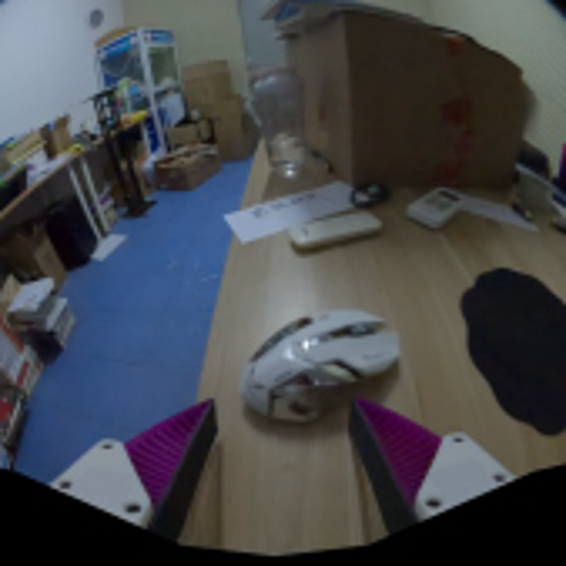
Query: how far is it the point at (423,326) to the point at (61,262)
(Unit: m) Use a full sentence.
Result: The point at (61,262) lies at a distance from the point at (423,326) of about 2.290 m.
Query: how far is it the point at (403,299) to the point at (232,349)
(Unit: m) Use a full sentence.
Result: The point at (232,349) lies at a distance from the point at (403,299) of about 0.172 m.
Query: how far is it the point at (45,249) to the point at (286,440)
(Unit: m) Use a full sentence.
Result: The point at (286,440) lies at a distance from the point at (45,249) of about 2.072 m.
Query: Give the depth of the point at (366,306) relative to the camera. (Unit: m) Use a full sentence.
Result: The point at (366,306) sits 0.275 m from the camera.
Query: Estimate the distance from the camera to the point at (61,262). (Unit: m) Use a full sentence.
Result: As far as I can tell, the point at (61,262) is 1.703 m from the camera.
